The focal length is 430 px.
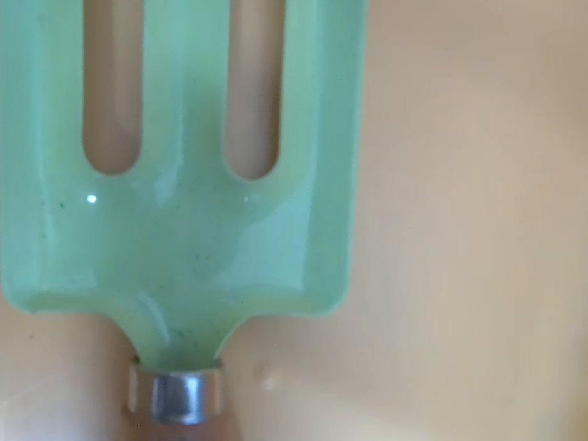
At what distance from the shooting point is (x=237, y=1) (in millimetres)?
93

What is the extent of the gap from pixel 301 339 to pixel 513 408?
5.1cm

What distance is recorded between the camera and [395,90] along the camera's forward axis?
102 millimetres

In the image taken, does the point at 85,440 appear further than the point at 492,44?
No

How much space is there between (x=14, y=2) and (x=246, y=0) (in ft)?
0.150

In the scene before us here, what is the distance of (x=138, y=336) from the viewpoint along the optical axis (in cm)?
7.6

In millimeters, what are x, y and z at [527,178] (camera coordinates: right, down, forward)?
(46, -7, 110)

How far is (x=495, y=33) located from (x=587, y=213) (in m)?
0.041

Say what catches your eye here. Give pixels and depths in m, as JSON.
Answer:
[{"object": "pale green hand rake", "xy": [180, 219], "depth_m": 0.082}]

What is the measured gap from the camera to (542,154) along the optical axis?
0.364ft

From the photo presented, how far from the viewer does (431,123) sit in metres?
0.105

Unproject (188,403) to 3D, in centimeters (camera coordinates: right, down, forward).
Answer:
(-1.8, 3.0, 7.1)

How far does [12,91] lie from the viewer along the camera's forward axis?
0.238 feet

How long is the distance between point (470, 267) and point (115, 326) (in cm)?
7.9

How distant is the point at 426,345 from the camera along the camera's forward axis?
107mm

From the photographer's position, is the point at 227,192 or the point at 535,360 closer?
the point at 227,192

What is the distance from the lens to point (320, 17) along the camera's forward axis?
93 millimetres

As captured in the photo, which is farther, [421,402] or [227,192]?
[421,402]
